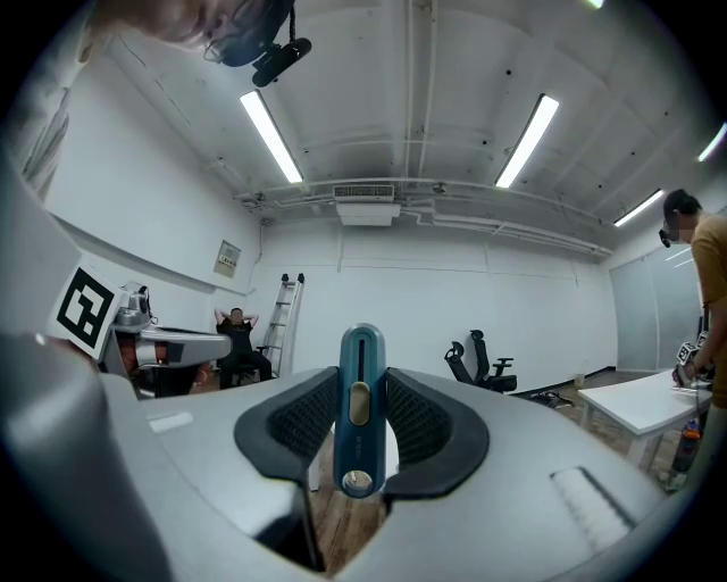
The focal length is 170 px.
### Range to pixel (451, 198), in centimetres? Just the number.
728.4

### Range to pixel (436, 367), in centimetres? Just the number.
722.0

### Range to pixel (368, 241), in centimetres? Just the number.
926.6

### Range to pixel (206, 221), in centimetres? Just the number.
638.3

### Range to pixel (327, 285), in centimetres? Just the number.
888.3

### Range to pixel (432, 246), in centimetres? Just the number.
874.2

